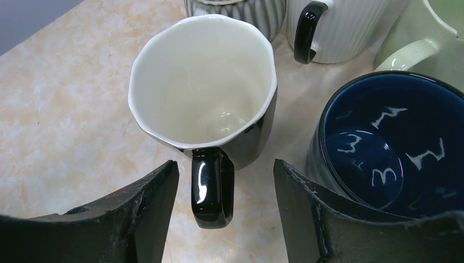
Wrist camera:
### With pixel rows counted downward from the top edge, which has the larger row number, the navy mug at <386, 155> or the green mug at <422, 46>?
the navy mug

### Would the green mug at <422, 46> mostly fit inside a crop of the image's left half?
no

